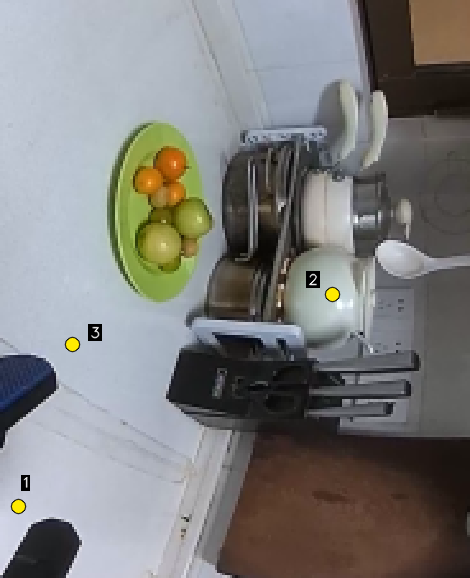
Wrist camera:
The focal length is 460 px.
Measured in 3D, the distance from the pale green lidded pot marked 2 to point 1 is 469 mm.
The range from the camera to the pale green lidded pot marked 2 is 630 mm.
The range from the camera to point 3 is 438 mm.
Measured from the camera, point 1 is 373 mm away.
